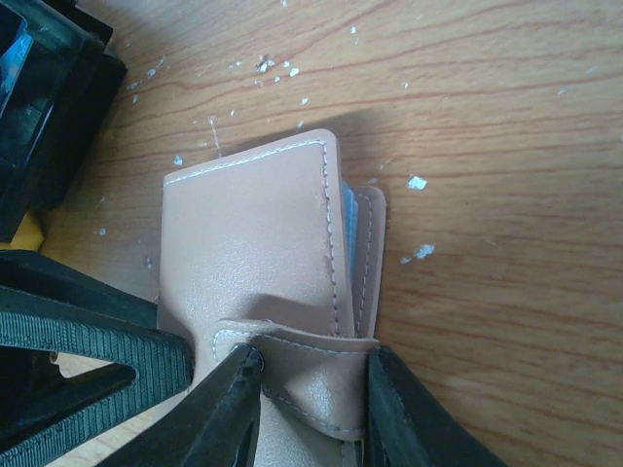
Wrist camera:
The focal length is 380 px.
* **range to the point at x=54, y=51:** 169 millimeters
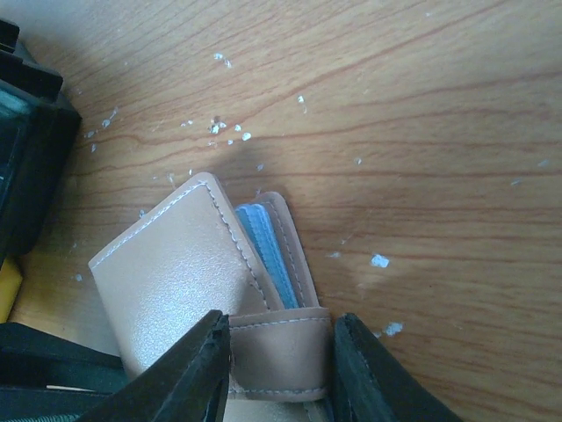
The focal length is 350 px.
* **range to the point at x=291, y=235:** 106 millimeters
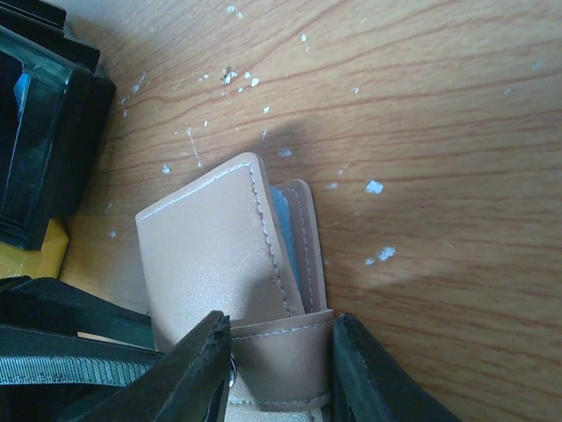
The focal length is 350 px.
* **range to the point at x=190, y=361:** 63 millimeters
